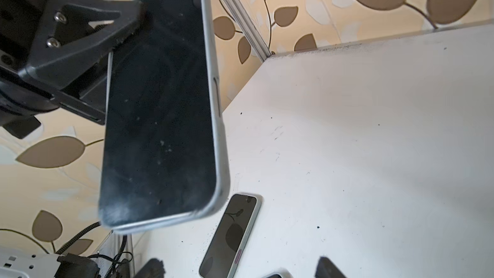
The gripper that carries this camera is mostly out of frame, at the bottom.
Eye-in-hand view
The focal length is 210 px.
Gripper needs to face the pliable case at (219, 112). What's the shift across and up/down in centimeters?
About 0.7 cm to the left and 5.5 cm up.
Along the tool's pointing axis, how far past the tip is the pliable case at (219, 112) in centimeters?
It's 4.0 cm.
